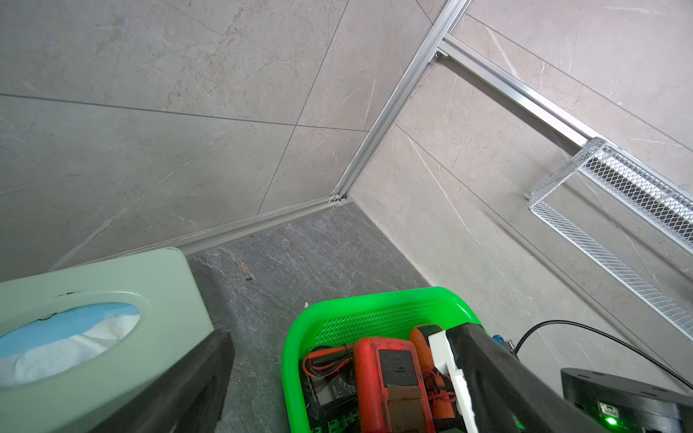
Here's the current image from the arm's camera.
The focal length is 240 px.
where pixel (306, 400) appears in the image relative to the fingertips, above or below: below
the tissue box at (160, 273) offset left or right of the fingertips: left: 18 centimeters
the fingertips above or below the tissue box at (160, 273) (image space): below
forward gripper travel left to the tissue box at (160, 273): 12 centimeters
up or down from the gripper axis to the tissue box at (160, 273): down
